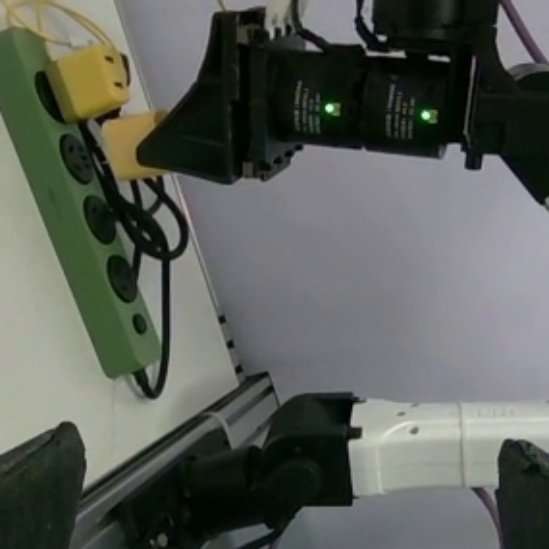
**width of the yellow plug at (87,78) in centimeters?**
5.3

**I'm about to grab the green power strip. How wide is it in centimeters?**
4.5

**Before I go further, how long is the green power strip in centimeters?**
24.4

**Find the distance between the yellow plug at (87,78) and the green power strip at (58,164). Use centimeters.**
6.2

